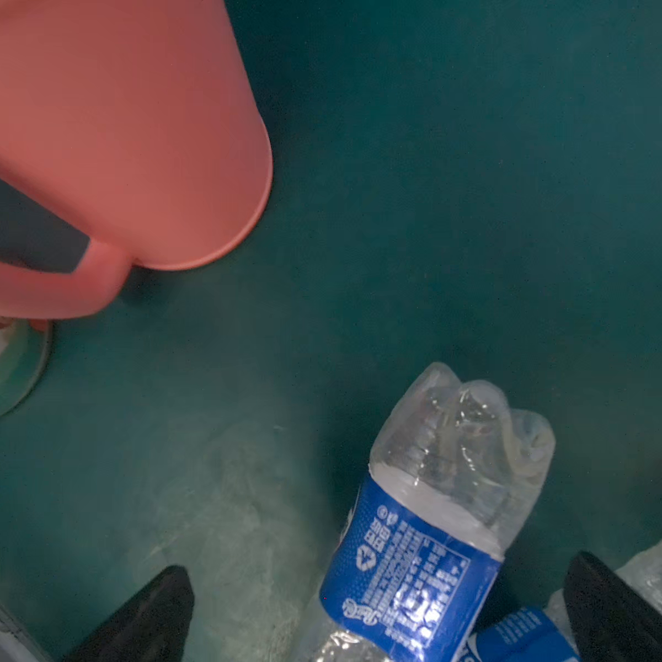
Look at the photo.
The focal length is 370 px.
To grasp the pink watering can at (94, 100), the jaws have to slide left.
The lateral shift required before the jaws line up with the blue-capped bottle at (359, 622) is 0.3 centimetres left.
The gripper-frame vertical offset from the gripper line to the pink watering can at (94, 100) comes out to 10.0 centimetres up.
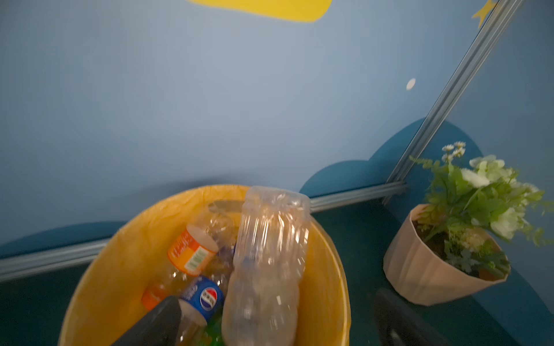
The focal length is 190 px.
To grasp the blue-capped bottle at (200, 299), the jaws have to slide left.
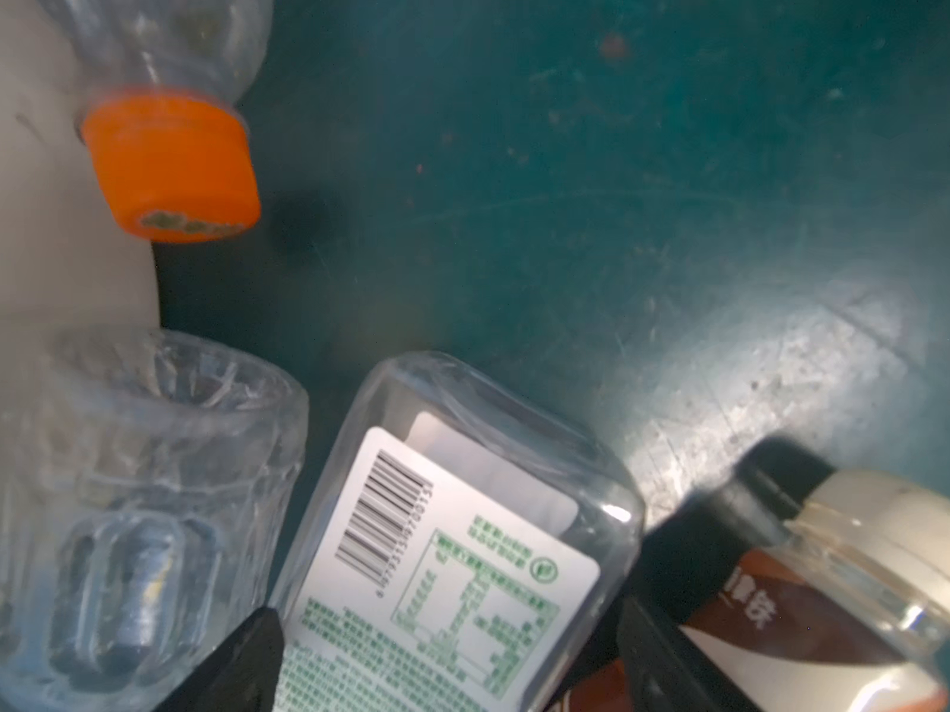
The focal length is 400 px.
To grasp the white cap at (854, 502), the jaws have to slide right.
